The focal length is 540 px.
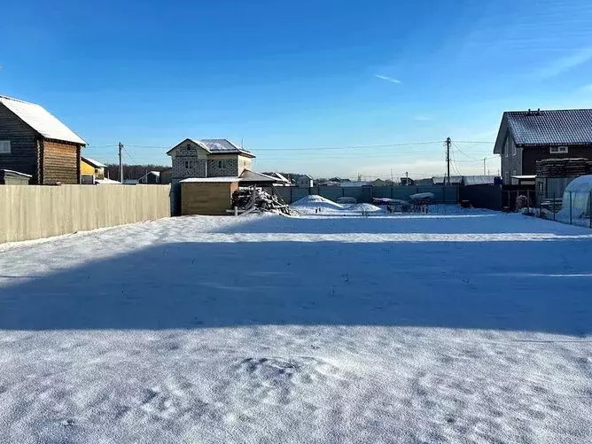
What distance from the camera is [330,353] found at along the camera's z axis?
525 centimetres

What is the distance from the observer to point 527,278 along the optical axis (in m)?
9.71

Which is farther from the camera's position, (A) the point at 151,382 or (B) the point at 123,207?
(B) the point at 123,207

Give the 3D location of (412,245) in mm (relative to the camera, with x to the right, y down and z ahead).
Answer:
(3124, 613, 14874)

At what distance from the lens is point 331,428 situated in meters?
3.59

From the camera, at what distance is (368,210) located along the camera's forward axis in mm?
34604

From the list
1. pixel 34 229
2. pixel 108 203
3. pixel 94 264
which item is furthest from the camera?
pixel 108 203

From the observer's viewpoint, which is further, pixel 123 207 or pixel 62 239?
pixel 123 207

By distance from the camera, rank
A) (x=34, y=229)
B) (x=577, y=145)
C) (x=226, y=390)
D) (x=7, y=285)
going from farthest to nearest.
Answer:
(x=577, y=145) > (x=34, y=229) > (x=7, y=285) > (x=226, y=390)

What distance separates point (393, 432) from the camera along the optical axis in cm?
356

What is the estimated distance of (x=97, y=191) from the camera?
751 inches

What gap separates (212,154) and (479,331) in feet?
140

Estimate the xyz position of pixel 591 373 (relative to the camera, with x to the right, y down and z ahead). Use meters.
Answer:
(2.51, 1.29, 4.85)

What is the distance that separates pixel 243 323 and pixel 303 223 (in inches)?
662

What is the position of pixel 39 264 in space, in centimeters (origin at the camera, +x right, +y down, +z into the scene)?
(-515, 86, 1059)

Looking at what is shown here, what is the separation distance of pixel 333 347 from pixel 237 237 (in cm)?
1167

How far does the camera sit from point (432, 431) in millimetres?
3588

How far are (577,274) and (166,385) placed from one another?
8550mm

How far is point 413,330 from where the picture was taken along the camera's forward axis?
6232mm

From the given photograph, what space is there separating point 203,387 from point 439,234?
49.5ft

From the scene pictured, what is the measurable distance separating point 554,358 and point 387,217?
2237cm

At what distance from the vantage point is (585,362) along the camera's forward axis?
16.9ft

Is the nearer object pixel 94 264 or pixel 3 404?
pixel 3 404
